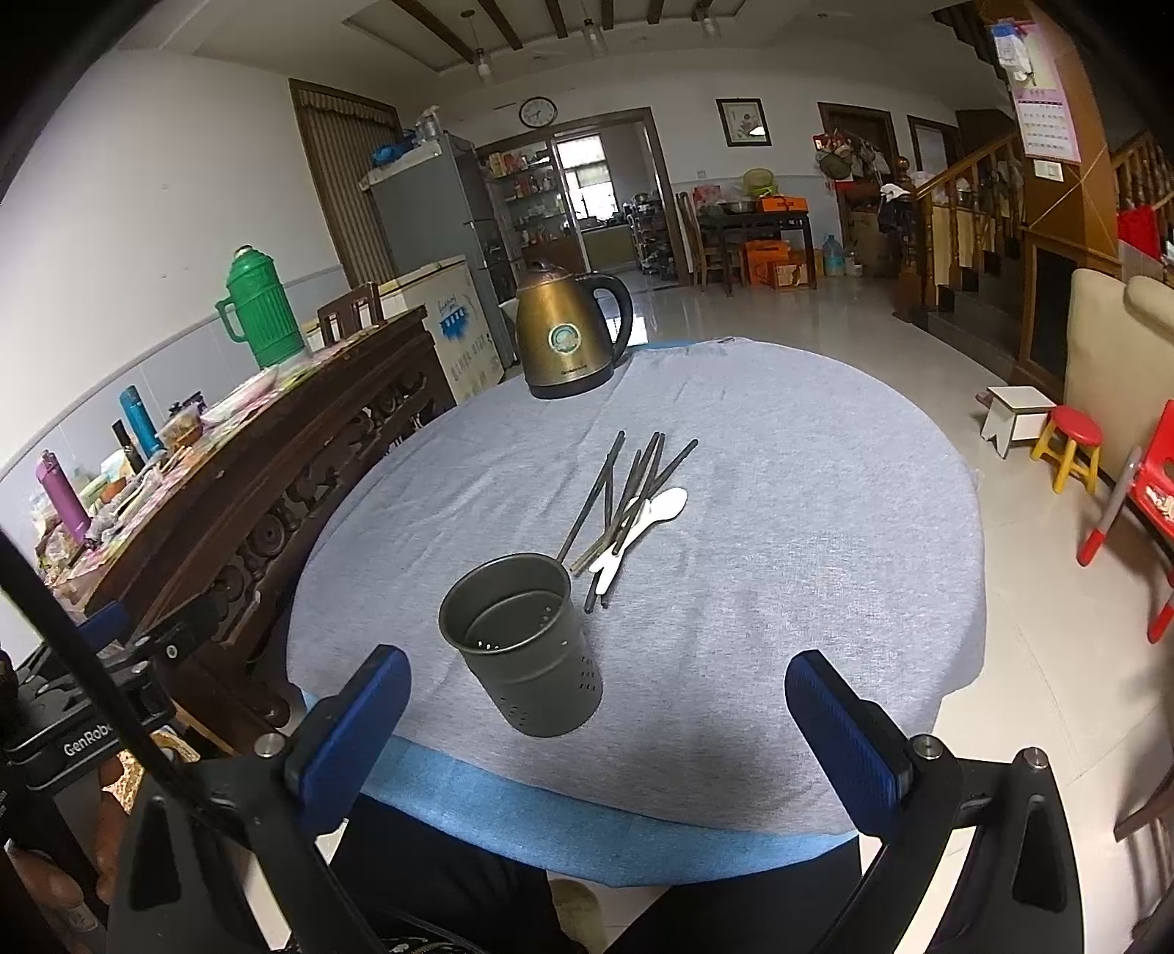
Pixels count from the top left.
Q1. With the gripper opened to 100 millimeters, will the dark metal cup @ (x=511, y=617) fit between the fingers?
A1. yes

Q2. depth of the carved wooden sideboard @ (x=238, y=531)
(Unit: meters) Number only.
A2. 0.443

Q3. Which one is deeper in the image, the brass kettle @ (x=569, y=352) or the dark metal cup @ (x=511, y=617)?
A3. brass kettle

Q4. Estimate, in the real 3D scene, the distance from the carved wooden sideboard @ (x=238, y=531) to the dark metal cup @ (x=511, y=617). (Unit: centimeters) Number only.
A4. 42.6

